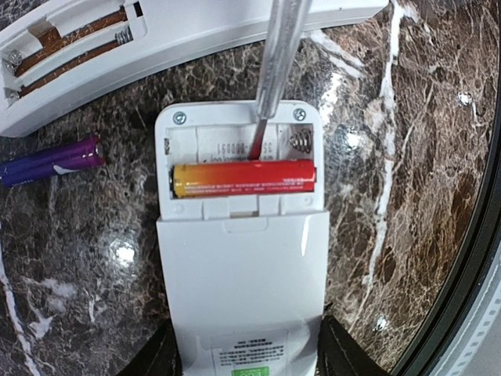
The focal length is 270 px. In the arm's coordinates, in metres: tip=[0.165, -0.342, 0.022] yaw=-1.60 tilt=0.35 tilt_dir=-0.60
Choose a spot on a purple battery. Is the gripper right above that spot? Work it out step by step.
Purple battery: pixel (79, 156)
Spot straight below the gripper: (250, 331)
Offset right in the image ≈ -0.055 m
Offset up in the image ≈ 0.066 m
Image right, in the arm's axes = (cos(yaw), sin(yaw)) = (cos(-1.60), sin(-1.60)) = (-0.029, -1.000)
Image up, in the arm's axes = (-sin(yaw), cos(yaw)) = (1.000, -0.029)
Move = offset right × image right + offset up × image up = -0.055 × (-0.029, -1.000) + 0.066 × (1.000, -0.029) = (0.068, 0.053) m
Target = tip + move = (0.165, -0.342) + (0.068, 0.053) = (0.233, -0.289) m
Length of the move = √(0.068² + 0.053²) = 0.086 m
Lined up (within 0.02 m)? 0.086 ≥ 0.02, so no
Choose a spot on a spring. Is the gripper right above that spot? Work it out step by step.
Spring: pixel (301, 140)
Spot straight below the gripper: (250, 331)
Offset right in the image ≈ 0.018 m
Offset up in the image ≈ 0.070 m
Image right, in the arm's axes = (cos(yaw), sin(yaw)) = (cos(-1.60), sin(-1.60)) = (-0.029, -1.000)
Image up, in the arm's axes = (-sin(yaw), cos(yaw)) = (1.000, -0.029)
Move = offset right × image right + offset up × image up = 0.018 × (-0.029, -1.000) + 0.070 × (1.000, -0.029) = (0.069, -0.020) m
Target = tip + move = (0.165, -0.342) + (0.069, -0.020) = (0.234, -0.362) m
Length of the move = √(0.069² + (-0.020)²) = 0.072 m
Lined up (within 0.02 m)? 0.072 ≥ 0.02, so no
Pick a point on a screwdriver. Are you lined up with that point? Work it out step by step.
Screwdriver: pixel (290, 13)
Spot straight below the gripper: (250, 331)
Offset right in the image ≈ 0.000 m
Offset up in the image ≈ 0.090 m
Image right, in the arm's axes = (cos(yaw), sin(yaw)) = (cos(-1.60), sin(-1.60)) = (-0.029, -1.000)
Image up, in the arm's axes = (-sin(yaw), cos(yaw)) = (1.000, -0.029)
Move = offset right × image right + offset up × image up = 0.000 × (-0.029, -1.000) + 0.090 × (1.000, -0.029) = (0.090, -0.003) m
Target = tip + move = (0.165, -0.342) + (0.090, -0.003) = (0.255, -0.345) m
Length of the move = √(0.090² + (-0.003)²) = 0.090 m
Lined up (within 0.02 m)? 0.090 ≥ 0.02, so no
